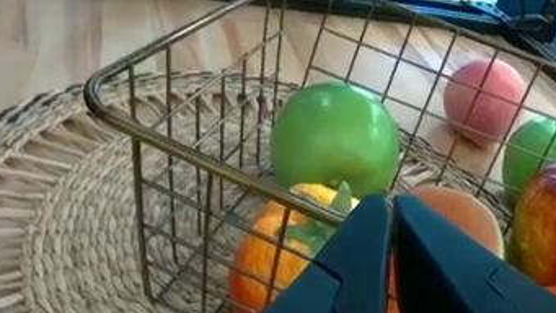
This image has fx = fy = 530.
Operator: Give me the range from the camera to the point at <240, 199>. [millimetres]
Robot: 353 millimetres.
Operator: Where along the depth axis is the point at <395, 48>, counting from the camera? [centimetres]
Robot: 63.7 centimetres.
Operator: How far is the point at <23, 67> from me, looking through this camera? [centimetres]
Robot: 44.1 centimetres.
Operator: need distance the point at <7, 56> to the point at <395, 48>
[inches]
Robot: 15.9 inches.
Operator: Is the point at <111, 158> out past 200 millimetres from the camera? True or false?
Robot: True.
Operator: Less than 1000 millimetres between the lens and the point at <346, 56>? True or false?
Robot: True.
